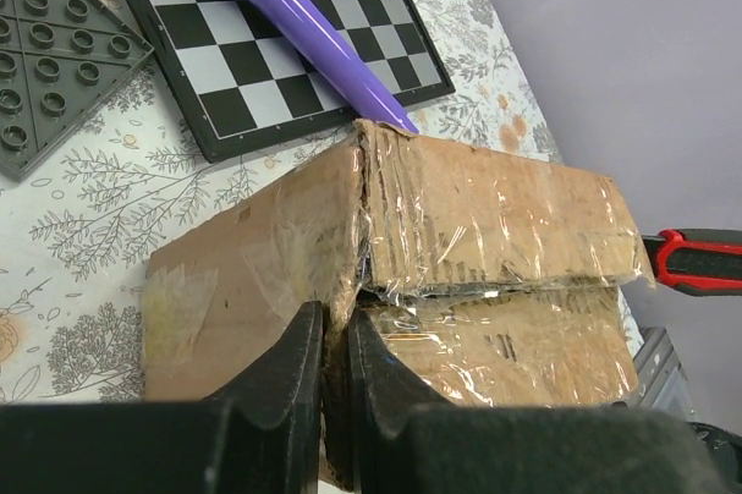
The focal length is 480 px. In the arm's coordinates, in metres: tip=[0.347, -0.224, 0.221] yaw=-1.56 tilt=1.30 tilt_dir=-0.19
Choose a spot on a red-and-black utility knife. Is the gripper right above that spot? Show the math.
Red-and-black utility knife: at (697, 262)
Going straight down, the gripper lands at: (336, 317)
Gap right in the picture ≈ 0.180 m
Gap up in the picture ≈ 0.045 m
Picture right, in the arm's axes = (cos(yaw), sin(yaw)) = (cos(-1.56), sin(-1.56)) = (0.011, -1.000)
Picture up, in the arm's axes = (-sin(yaw), cos(yaw)) = (1.000, 0.011)
Move = gap right × picture right + gap up × picture up = 0.180 × (0.011, -1.000) + 0.045 × (1.000, 0.011) = (0.047, -0.180) m
New position = tip + move = (0.347, -0.224) + (0.047, -0.180) = (0.394, -0.404) m
Length of the move = √(0.047² + (-0.180)²) = 0.186 m
Lined up (within 0.02 m)? 0.186 ≥ 0.02, so no
